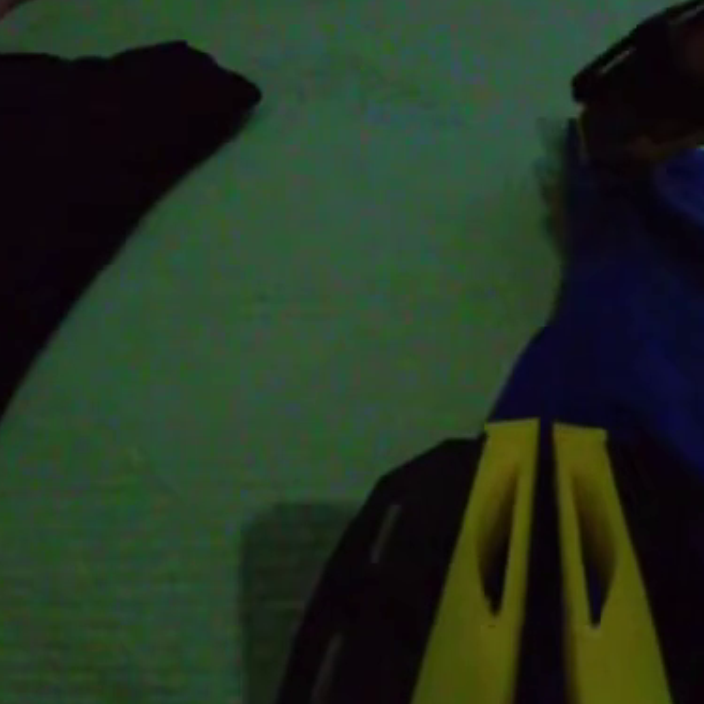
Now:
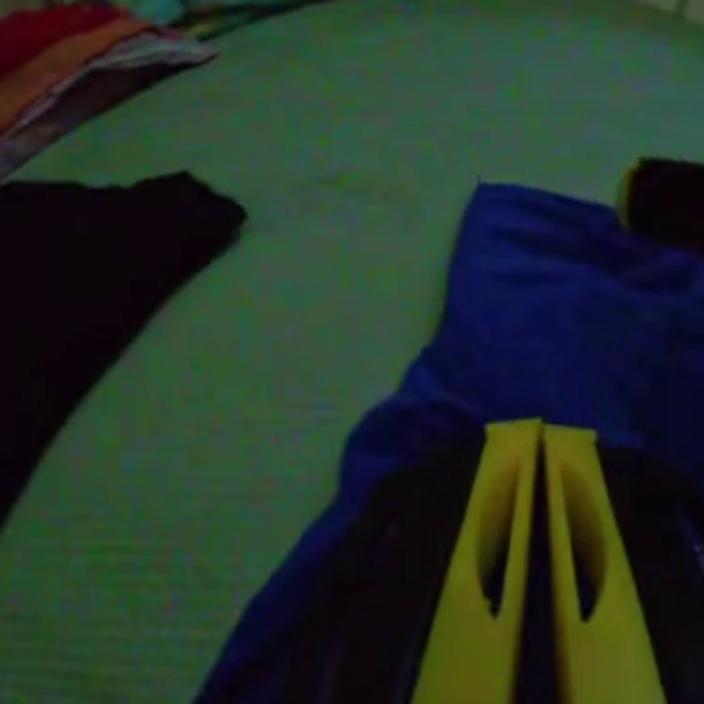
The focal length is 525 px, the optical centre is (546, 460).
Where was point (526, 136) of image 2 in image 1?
[559, 46]
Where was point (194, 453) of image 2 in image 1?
[223, 392]
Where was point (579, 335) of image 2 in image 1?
[642, 277]
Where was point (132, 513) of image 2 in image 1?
[148, 471]
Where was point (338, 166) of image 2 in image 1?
[361, 52]
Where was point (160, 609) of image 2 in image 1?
[204, 593]
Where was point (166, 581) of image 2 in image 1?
[206, 557]
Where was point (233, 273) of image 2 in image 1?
[248, 166]
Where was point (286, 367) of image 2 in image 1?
[329, 287]
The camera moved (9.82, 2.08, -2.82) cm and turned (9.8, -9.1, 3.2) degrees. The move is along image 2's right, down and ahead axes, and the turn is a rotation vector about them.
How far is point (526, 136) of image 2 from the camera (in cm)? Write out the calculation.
Same point in image 1: (559, 46)
Lens distortion: too large to triangulate
Estimated depth ≈ 57.7 cm
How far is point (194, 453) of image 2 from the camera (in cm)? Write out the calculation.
Same point in image 1: (223, 392)
Lens distortion: too large to triangulate
Estimated depth ≈ 29.1 cm
